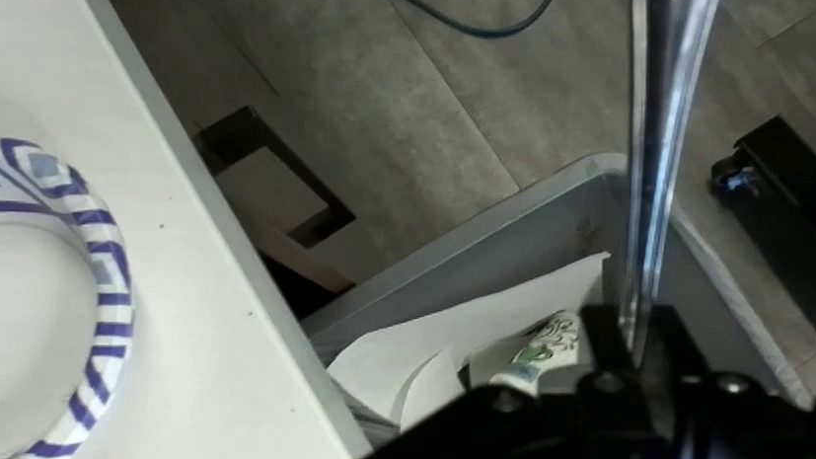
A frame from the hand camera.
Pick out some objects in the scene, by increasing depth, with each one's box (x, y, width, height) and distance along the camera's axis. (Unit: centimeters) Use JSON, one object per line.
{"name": "black metal table leg", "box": [197, 106, 158, 142], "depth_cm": 42.9}
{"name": "gray trash bin", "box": [302, 154, 503, 246], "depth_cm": 64.7}

